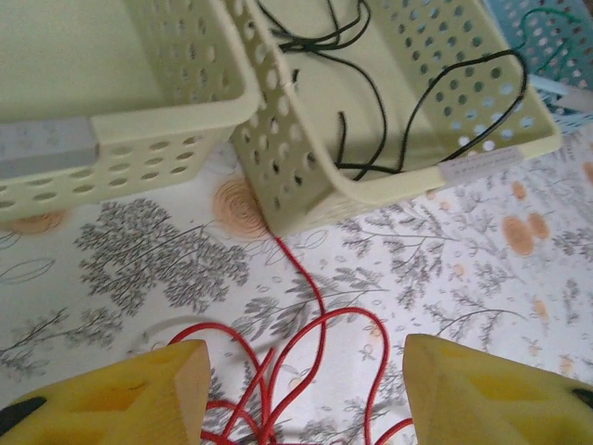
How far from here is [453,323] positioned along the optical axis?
0.844 feet

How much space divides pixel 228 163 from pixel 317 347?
12.1 cm

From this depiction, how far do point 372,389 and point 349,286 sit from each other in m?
0.064

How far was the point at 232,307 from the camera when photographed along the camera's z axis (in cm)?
19.3

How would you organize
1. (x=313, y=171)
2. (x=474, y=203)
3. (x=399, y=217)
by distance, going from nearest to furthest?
(x=313, y=171) → (x=399, y=217) → (x=474, y=203)

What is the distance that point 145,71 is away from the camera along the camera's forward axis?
0.218 m

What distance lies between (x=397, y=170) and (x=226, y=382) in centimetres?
19.5

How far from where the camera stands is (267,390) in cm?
18.0

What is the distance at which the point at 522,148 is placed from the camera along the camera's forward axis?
21.6 cm

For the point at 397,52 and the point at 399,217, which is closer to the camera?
the point at 399,217

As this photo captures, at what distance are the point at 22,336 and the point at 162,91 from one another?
14.6 cm

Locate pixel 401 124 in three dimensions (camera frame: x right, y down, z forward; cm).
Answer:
(8.7, -8.4, 30.6)

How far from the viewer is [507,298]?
0.959ft

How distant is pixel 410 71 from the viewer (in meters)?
0.324

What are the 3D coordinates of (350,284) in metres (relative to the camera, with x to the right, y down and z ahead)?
(0.033, 0.039, 0.231)

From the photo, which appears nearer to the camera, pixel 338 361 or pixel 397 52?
pixel 338 361

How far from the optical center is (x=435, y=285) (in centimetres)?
26.3
